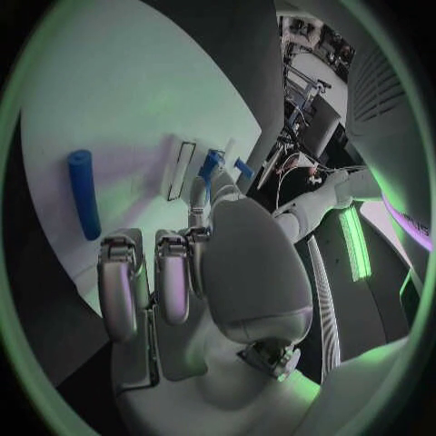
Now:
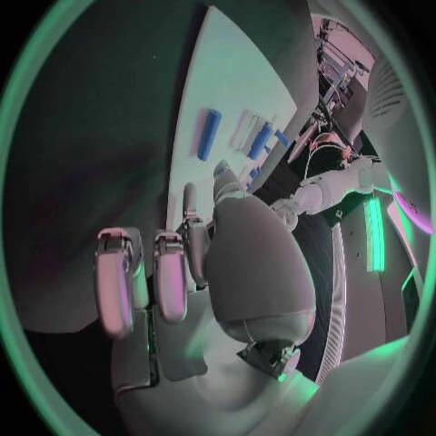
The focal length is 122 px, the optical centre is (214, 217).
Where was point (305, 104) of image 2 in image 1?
[271, 127]
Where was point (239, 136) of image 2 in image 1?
[168, 183]
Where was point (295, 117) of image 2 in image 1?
[260, 142]
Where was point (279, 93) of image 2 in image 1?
[233, 107]
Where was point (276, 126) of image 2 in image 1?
[236, 156]
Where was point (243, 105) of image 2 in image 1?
[162, 131]
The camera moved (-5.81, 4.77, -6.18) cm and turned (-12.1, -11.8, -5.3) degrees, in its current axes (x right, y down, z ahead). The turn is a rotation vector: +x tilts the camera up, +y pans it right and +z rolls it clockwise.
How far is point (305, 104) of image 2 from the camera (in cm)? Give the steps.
Same point in image 1: (271, 127)
Lens distortion: too large to triangulate
Depth by eye ≈ 29.4 cm
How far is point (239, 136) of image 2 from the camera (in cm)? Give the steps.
Same point in image 1: (168, 183)
Lens distortion: too large to triangulate
Depth by eye ≈ 17.7 cm
